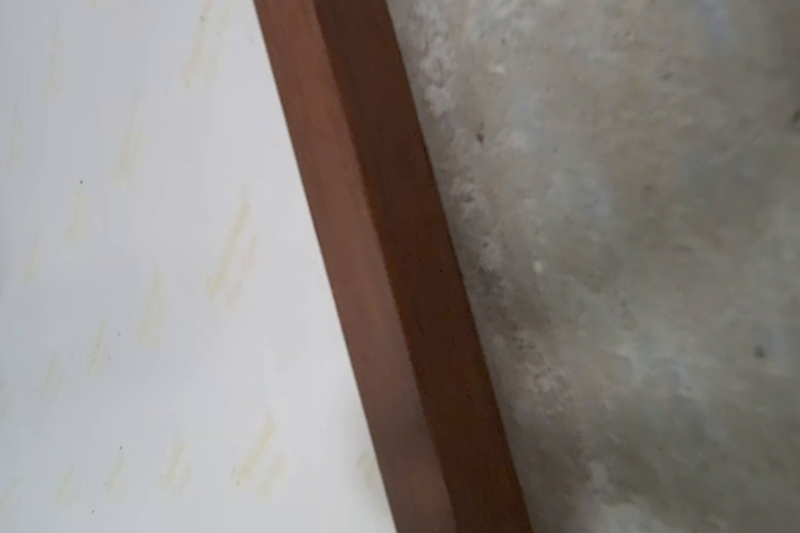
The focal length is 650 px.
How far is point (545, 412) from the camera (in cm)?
10.0
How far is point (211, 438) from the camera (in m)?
0.168
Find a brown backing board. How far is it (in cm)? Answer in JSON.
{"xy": [431, 408], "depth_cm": 10.2}
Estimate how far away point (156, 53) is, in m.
0.156
